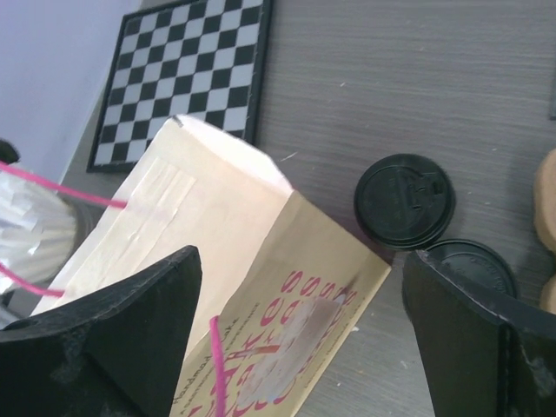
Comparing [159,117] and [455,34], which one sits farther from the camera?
[159,117]

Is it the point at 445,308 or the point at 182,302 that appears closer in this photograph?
the point at 445,308

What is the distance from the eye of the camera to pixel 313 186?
0.492m

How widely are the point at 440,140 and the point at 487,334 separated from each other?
403 mm

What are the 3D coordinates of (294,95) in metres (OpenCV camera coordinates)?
(0.026, -0.162, 0.543)

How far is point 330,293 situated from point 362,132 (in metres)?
0.251

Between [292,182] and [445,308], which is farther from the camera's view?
[292,182]

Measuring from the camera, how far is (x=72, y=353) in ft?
0.237

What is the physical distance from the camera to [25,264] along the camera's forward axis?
0.377 m

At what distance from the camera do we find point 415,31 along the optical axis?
48.8 cm

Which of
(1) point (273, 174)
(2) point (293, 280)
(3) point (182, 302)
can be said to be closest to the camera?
(3) point (182, 302)

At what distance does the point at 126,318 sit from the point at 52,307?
19.6 cm

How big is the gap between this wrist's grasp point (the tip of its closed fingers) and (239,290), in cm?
6.0

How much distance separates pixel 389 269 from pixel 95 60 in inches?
27.68

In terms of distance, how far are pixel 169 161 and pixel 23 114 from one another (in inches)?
24.37

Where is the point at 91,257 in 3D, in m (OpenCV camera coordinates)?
(-0.119, 0.032, 0.251)

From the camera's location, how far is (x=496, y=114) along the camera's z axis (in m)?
0.416

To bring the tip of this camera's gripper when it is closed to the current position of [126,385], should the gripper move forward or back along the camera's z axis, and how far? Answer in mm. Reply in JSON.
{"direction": "back", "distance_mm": 57}

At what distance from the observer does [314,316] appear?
0.307 m

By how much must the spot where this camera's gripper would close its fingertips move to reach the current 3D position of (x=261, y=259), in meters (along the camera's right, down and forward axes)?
(-0.018, 0.007, 0.050)

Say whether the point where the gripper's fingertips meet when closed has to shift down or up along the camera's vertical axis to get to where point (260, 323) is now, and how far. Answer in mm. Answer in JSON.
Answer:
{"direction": "down", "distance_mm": 51}

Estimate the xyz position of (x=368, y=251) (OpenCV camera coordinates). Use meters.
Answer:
(0.082, 0.039, 0.331)

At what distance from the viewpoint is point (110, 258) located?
0.248m

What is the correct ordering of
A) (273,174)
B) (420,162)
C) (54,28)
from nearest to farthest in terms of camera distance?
(273,174) < (420,162) < (54,28)

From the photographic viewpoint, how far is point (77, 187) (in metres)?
0.691

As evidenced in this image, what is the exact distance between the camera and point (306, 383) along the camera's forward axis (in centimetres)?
40.3

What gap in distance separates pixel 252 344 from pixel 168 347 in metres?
0.129
